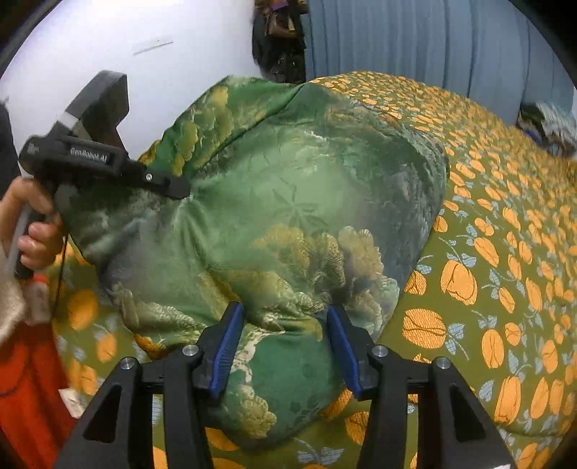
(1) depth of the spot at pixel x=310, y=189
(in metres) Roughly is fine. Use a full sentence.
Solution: Along the camera's viewing axis, the spot at pixel x=310, y=189 is 0.13 m out.
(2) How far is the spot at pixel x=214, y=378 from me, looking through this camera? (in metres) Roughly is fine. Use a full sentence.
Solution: Measured from the camera, the spot at pixel x=214, y=378 is 0.07 m away.
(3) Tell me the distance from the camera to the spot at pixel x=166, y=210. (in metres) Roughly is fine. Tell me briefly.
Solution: The depth of the spot at pixel x=166, y=210 is 0.15 m.
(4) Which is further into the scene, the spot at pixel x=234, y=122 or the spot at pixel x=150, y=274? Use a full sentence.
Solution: Between the spot at pixel x=234, y=122 and the spot at pixel x=150, y=274, the one lying at greater depth is the spot at pixel x=234, y=122.
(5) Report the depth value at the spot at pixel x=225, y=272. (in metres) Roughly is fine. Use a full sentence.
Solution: From the viewpoint of this photo, the spot at pixel x=225, y=272 is 0.12 m away.
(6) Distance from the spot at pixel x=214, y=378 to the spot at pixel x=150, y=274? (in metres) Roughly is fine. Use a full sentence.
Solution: The spot at pixel x=150, y=274 and the spot at pixel x=214, y=378 are 0.09 m apart.
